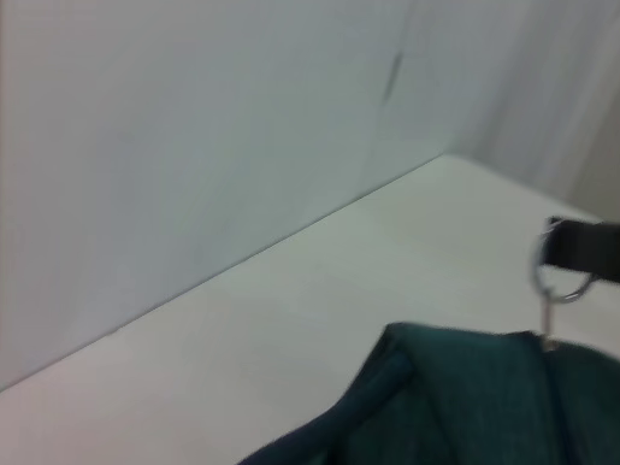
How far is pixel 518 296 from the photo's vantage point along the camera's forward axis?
637 millimetres

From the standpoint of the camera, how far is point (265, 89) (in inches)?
19.19

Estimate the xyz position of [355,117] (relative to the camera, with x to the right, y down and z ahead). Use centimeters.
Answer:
(3.9, -9.8, 61.8)

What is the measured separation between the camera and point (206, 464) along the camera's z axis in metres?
0.420

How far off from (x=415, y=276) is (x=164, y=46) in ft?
1.053

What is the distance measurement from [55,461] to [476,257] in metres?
0.414

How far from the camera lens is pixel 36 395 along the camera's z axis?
43.1cm

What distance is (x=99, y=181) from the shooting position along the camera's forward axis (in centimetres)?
40.3

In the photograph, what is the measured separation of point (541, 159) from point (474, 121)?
1.505ft

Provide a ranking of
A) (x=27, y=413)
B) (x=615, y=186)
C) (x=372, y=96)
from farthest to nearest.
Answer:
1. (x=615, y=186)
2. (x=372, y=96)
3. (x=27, y=413)

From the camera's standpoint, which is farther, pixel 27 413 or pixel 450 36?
pixel 450 36

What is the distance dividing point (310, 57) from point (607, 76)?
1.093 metres

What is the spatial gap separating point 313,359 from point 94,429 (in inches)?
6.10

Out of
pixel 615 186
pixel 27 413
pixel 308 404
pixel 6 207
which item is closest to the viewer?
pixel 6 207

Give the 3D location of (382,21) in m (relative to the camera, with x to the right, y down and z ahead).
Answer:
(0.056, -0.165, 0.571)

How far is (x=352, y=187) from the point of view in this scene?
68.7cm

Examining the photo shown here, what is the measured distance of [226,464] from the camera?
0.423 m

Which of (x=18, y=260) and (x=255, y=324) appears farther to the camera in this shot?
(x=255, y=324)

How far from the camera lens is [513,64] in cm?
90.0

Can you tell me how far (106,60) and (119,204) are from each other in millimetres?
93

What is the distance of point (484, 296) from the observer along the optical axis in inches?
24.63

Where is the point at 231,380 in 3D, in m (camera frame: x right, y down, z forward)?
(-0.051, 0.096, 0.478)

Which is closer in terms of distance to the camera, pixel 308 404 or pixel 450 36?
pixel 308 404
